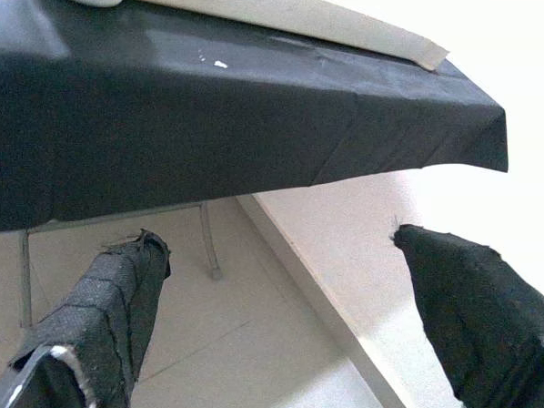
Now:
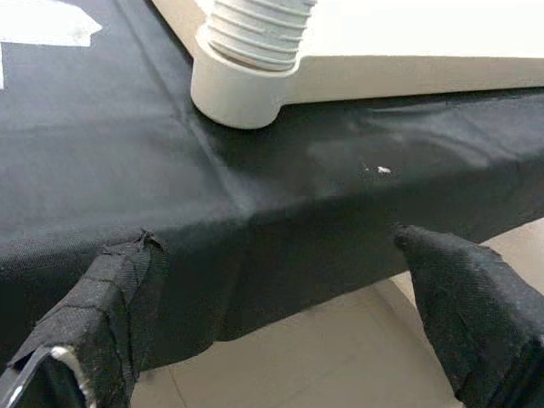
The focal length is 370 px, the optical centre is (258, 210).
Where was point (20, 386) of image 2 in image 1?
on the gripper
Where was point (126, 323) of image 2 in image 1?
on the gripper
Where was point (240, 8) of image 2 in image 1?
out of view
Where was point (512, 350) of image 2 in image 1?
on the gripper
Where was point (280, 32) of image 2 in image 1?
out of view
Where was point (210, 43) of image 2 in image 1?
out of view
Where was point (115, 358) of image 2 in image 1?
on the gripper
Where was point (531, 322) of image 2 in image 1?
on the gripper
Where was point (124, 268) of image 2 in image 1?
on the gripper
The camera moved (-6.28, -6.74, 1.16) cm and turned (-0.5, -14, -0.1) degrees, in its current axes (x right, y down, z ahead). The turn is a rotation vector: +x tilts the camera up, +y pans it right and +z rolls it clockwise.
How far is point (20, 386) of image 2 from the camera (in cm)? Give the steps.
In image 1: it moves with the camera, so can't triangulate
Depth ≈ 5.3 cm
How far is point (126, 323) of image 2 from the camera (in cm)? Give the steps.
In image 1: it moves with the camera, so can't triangulate
Depth ≈ 7.4 cm
